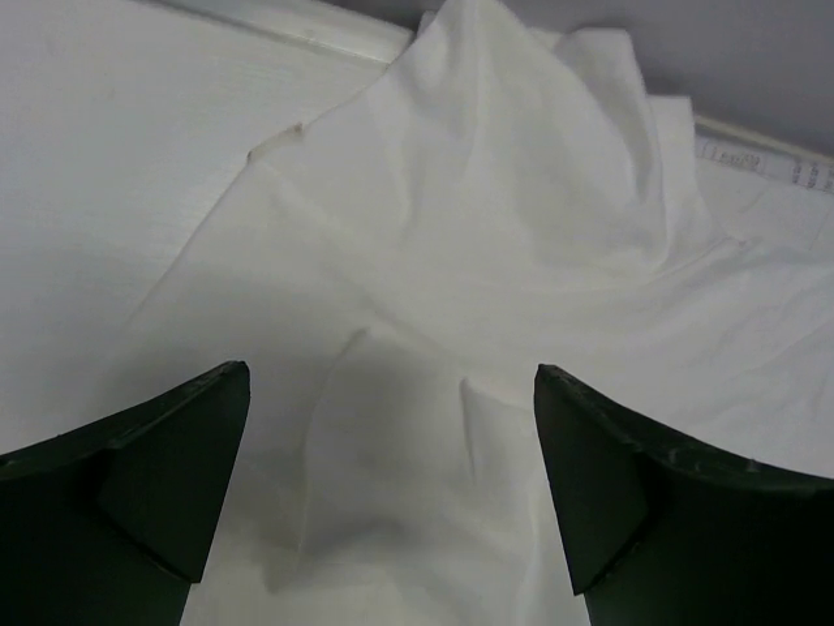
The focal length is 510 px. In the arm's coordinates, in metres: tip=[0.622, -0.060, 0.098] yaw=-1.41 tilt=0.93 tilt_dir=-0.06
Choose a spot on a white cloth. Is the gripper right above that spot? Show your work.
White cloth: pixel (493, 215)
Where the gripper would land: (346, 359)
Offset right in the picture ~ 0.066 m
Offset up in the picture ~ 0.064 m
Picture right, in the arm's axes = (cos(yaw), sin(yaw)) = (cos(-1.41), sin(-1.41)) = (0.160, -0.987)
Picture up, in the arm's axes = (-sin(yaw), cos(yaw)) = (0.987, 0.160)
Move = offset right * picture right + offset up * picture up = 0.066 * (0.160, -0.987) + 0.064 * (0.987, 0.160) = (0.074, -0.055) m
Target = tip + move = (0.622, -0.060) + (0.074, -0.055) = (0.696, -0.115) m
Distance to move = sqrt(0.074**2 + (-0.055)**2) = 0.092 m
Lined up (within 0.02 m)? 0.092 >= 0.02, so no
